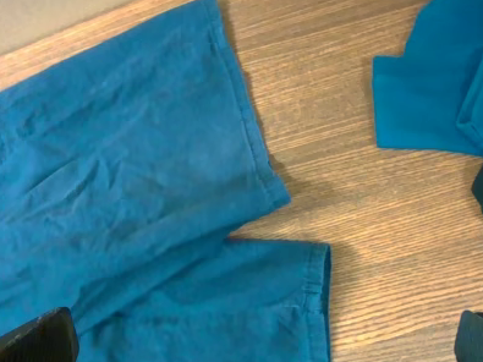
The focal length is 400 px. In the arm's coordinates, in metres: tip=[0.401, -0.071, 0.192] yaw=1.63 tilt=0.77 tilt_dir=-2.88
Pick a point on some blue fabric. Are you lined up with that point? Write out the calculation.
Blue fabric: at (448, 86)
Going straight down, the gripper lands at: (329, 322)
Gap right in the image ~ 0.098 m
Gap up in the image ~ 0.171 m
Image right, in the arm's axes = (cos(yaw), sin(yaw)) = (cos(1.63), sin(1.63)) = (-0.059, 0.998)
Image up, in the arm's axes = (-sin(yaw), cos(yaw)) = (-0.998, -0.059)
Move = gap right * image right + gap up * image up = 0.098 * (-0.059, 0.998) + 0.171 * (-0.998, -0.059) = (-0.176, 0.088) m
Target = tip + move = (0.401, -0.071) + (-0.176, 0.088) = (0.225, 0.017) m
Distance to move = sqrt((-0.176)**2 + 0.088**2) = 0.197 m
Lined up (within 0.02 m)? 0.197 >= 0.02, so no
